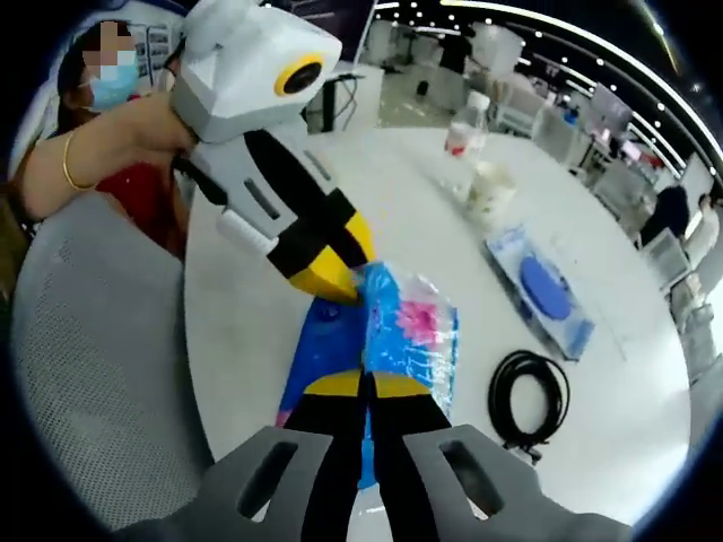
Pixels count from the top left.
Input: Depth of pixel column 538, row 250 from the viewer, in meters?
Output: 0.31 meters.
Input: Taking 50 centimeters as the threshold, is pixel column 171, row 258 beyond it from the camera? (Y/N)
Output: N.
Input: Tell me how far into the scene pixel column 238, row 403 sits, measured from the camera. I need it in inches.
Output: 6 inches.
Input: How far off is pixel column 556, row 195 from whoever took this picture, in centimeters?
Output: 47 centimeters.
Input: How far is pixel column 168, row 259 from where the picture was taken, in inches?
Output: 9 inches.
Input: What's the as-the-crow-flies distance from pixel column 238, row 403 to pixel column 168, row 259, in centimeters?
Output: 20 centimeters.
